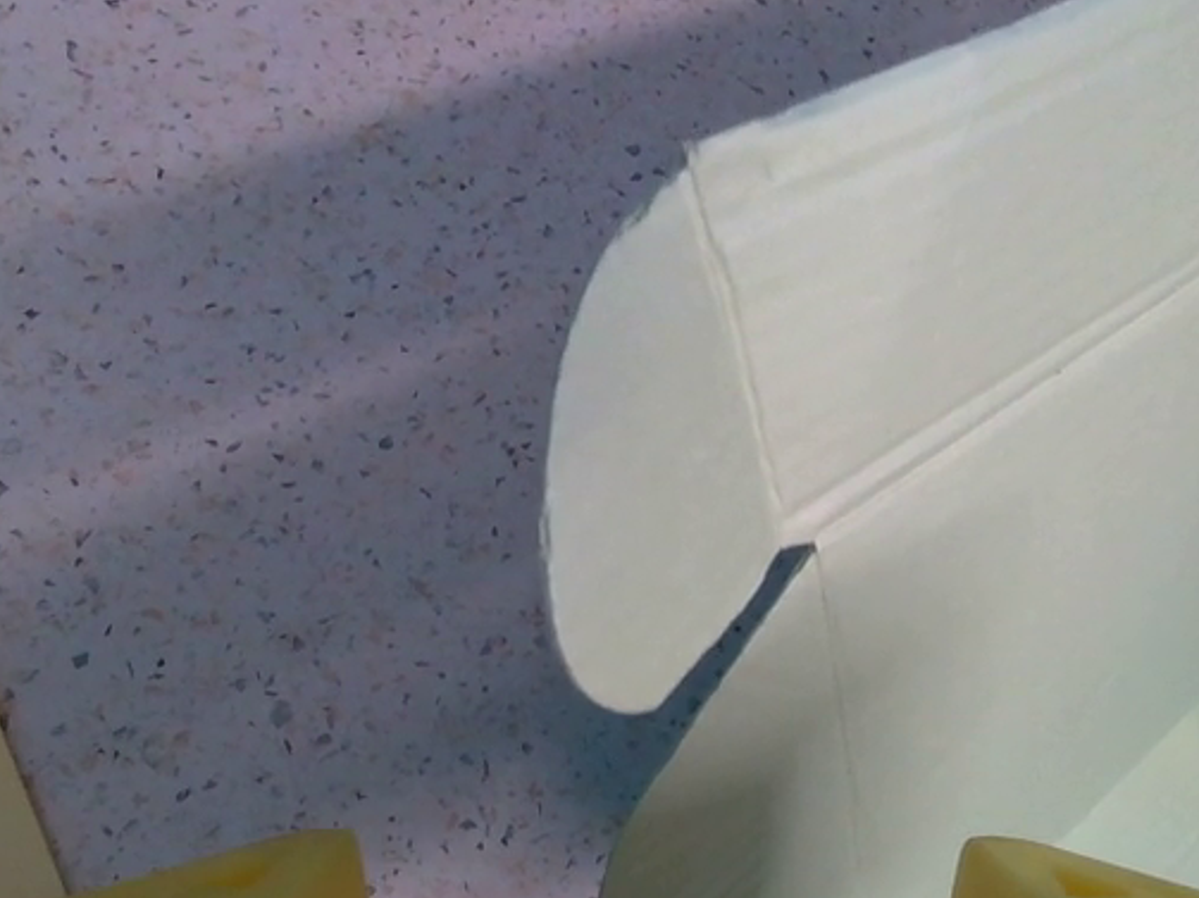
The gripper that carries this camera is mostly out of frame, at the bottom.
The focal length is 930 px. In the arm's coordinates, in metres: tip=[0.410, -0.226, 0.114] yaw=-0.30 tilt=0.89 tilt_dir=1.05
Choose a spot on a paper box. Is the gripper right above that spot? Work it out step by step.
Paper box: pixel (1009, 327)
Spot straight below the gripper: (650, 883)
Gap right in the image ~ 0.034 m
Gap up in the image ~ 0.057 m
Image right, in the arm's axes = (cos(yaw), sin(yaw)) = (cos(-0.30), sin(-0.30)) = (0.955, -0.296)
Image up, in the arm's axes = (-sin(yaw), cos(yaw)) = (0.296, 0.955)
Move = gap right * image right + gap up * image up = 0.034 * (0.955, -0.296) + 0.057 * (0.296, 0.955) = (0.049, 0.044) m
Target = tip + move = (0.410, -0.226) + (0.049, 0.044) = (0.459, -0.182) m
Length of the move = sqrt(0.049**2 + 0.044**2) = 0.066 m
Lined up (within 0.02 m)? 0.066 >= 0.02, so no
